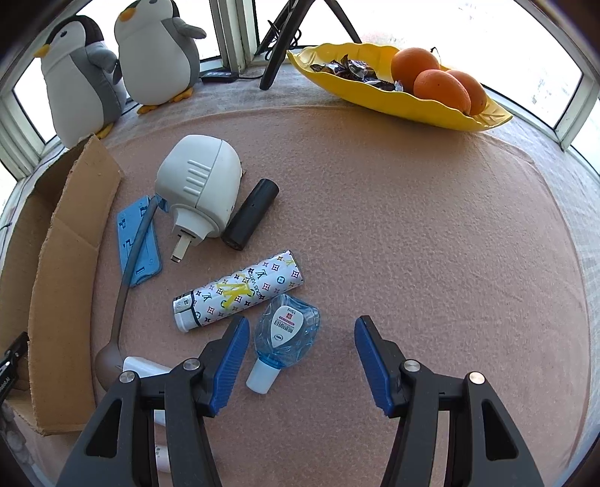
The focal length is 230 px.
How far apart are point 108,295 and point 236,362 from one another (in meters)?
0.135

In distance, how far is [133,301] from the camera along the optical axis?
13.6cm

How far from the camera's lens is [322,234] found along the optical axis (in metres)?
0.153

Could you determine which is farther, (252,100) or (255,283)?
(252,100)

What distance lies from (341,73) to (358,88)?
3.22 inches

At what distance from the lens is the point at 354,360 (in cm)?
12.1

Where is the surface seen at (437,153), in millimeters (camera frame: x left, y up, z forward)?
(-140, 111, 190)

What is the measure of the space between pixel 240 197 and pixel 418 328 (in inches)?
6.10

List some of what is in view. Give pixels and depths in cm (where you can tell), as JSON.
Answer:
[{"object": "clear blue dropper bottle", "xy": [287, 337]}, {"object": "box", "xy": [64, 262]}, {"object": "tripod leg", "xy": [278, 49]}, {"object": "yellow dish", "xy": [413, 101], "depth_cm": 15.1}, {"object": "patterned white tube", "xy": [240, 290], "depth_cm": 12.8}, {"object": "black cylinder", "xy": [250, 214], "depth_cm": 14.5}]

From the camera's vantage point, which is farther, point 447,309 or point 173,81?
point 173,81

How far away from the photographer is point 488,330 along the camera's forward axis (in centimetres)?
12.2

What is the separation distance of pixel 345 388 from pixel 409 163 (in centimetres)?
18.8

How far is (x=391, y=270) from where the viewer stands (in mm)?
142

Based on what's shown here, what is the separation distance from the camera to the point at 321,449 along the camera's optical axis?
0.100 m

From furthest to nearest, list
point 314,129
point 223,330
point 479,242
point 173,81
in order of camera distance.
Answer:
point 173,81 → point 314,129 → point 479,242 → point 223,330

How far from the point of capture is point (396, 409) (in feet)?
0.197

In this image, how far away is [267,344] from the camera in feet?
0.367

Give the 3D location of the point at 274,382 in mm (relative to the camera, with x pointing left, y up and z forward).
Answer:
(15, -68, 118)
